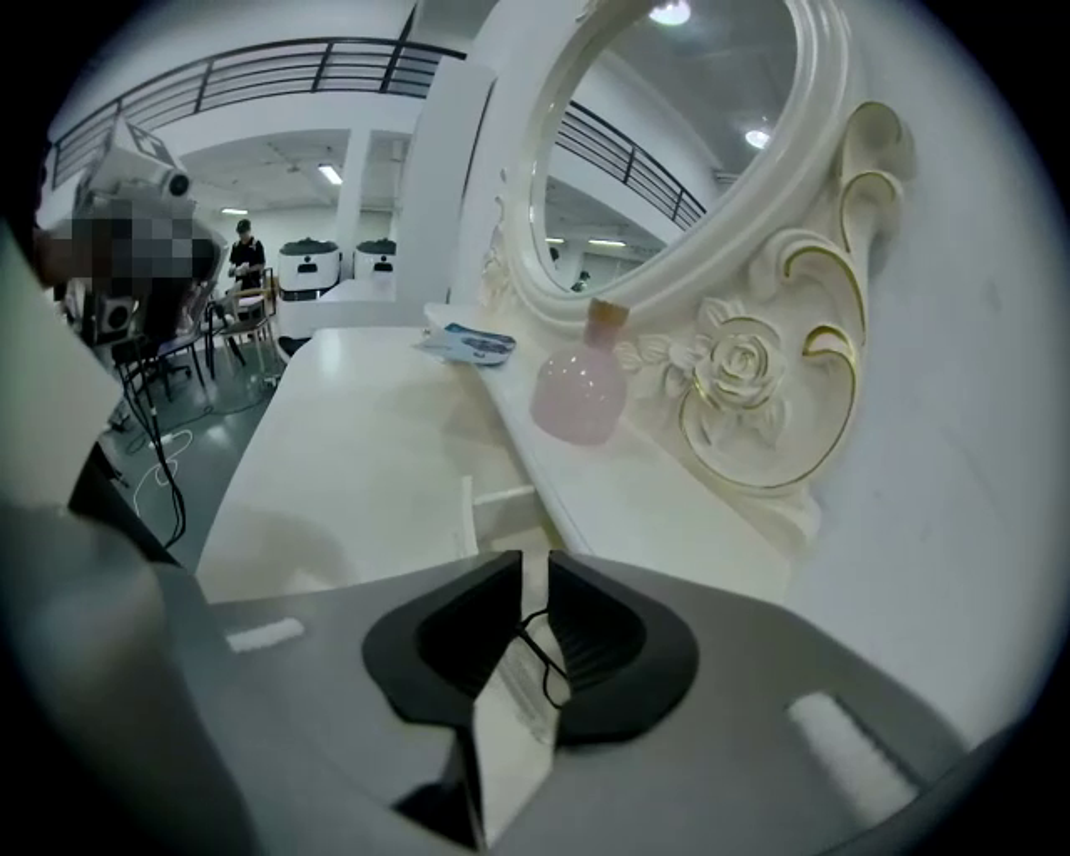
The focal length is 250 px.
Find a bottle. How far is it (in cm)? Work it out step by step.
Pixel: (579, 393)
Edge pixels: (568, 441), (602, 301)
Size in pixels = sqrt((602 - 568)^2 + (441 - 301)^2) = 144 px
Real size ≈ 10.6 cm
Depth = focal length * real size / size in pixels = 250 * 10.6 / 144 = 18.4 cm
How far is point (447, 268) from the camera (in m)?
1.026
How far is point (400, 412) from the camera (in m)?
0.331
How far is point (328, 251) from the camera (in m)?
1.554
